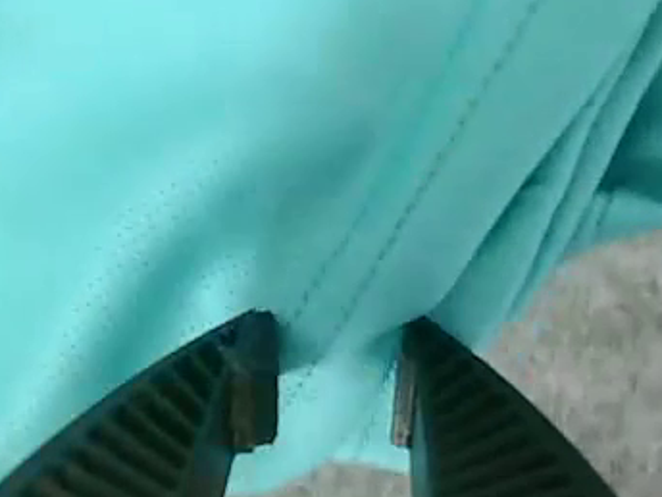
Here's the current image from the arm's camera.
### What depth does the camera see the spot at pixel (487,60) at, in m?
Approximately 0.118 m.

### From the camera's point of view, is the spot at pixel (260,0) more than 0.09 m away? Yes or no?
Yes.

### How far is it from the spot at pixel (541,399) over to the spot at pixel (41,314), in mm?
Approximately 90 mm.

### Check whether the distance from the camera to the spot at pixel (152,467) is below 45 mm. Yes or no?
No.

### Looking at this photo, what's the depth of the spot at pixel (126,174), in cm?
Approximately 13.4 cm.

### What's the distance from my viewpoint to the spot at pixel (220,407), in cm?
Approximately 11.3 cm.

